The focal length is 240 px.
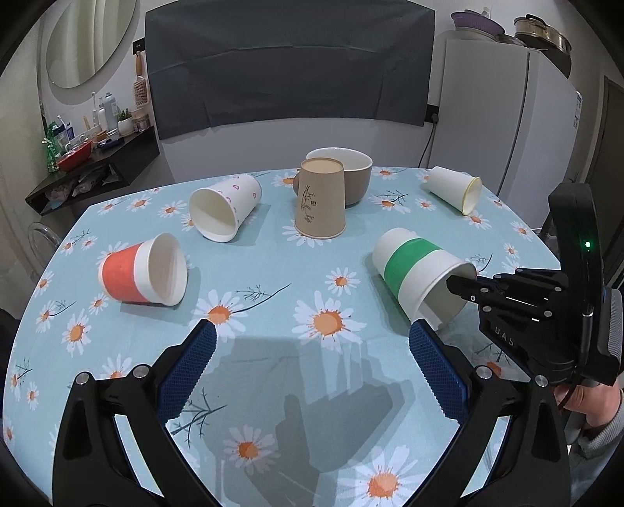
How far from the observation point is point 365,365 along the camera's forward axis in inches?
7.20

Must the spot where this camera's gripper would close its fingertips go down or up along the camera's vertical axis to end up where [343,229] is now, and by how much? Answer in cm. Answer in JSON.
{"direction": "up", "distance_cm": 6.7}

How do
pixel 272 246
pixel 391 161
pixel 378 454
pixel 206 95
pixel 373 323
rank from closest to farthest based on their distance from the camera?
pixel 378 454, pixel 373 323, pixel 272 246, pixel 206 95, pixel 391 161

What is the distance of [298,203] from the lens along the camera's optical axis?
29.5 cm

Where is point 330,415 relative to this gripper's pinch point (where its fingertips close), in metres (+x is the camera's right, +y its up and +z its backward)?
(0.015, -0.088, -0.021)

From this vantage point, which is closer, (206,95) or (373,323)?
(373,323)

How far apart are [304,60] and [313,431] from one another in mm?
989

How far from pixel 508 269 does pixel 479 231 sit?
0.291ft

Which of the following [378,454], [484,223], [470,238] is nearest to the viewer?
[378,454]

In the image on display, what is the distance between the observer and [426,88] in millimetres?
780

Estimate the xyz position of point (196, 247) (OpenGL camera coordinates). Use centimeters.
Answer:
(-14.9, 0.9, -28.8)

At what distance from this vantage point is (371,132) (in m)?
0.92

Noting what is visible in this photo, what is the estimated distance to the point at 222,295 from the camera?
23.3 centimetres

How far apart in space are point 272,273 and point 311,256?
0.05 m

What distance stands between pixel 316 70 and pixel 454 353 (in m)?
0.95

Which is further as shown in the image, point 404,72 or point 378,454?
point 404,72

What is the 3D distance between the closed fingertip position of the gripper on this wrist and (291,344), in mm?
82

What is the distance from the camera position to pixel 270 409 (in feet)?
0.51

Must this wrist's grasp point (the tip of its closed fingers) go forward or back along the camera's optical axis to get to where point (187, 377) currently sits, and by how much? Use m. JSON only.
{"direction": "back", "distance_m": 0.054}

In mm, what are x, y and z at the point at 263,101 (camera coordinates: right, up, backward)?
(-179, 572, -763)

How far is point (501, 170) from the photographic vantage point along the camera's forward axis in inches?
23.69

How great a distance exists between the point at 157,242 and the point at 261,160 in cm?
84.1

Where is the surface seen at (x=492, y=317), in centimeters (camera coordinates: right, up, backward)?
(12.2, -4.3, -12.4)

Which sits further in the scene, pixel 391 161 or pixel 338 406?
pixel 391 161

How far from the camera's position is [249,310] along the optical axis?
222mm

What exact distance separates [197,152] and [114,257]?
84.5cm

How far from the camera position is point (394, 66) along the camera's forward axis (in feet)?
2.32
